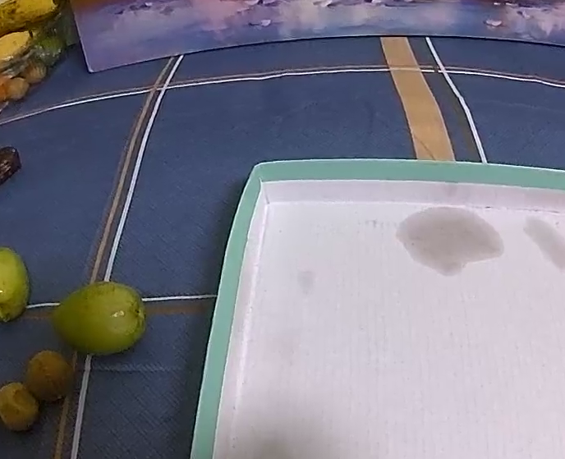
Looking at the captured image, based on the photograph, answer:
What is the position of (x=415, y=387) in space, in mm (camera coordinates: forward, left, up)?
(216, -61, -71)

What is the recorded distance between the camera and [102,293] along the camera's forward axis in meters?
0.238

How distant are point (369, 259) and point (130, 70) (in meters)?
0.328

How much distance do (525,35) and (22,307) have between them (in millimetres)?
489

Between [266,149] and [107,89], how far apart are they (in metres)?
0.199

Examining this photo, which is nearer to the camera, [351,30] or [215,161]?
[215,161]

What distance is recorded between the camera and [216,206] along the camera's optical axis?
0.312 meters

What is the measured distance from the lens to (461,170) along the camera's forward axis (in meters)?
0.279

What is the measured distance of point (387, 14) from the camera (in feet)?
1.442

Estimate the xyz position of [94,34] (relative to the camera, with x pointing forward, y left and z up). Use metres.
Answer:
(0.457, 0.185, 0.204)

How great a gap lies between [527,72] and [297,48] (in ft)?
0.679

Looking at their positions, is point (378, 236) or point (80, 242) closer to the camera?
point (378, 236)

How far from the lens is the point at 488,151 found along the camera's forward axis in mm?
320

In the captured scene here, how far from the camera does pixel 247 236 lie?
0.268m

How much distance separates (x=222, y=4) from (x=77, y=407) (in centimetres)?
37.3

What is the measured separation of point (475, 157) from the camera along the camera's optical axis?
1.038 feet

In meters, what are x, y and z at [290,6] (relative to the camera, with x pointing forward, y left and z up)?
(0.441, -0.007, 0.212)

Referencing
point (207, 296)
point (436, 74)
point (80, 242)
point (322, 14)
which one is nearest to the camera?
point (207, 296)

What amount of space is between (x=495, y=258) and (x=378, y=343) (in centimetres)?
8.7

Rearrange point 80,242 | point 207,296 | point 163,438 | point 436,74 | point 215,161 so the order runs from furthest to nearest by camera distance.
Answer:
point 436,74 > point 215,161 > point 80,242 > point 207,296 > point 163,438

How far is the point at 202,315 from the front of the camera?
259 millimetres

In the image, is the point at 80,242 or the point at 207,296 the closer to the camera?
the point at 207,296

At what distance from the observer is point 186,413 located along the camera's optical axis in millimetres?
221
